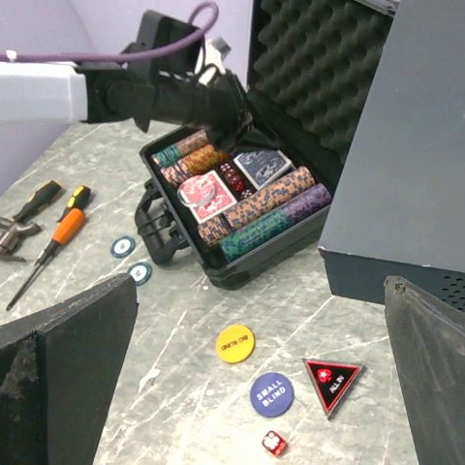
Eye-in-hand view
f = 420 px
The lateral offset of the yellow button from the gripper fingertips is 4 cm left.
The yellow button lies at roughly 51 cm from the camera.
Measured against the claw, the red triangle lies right.
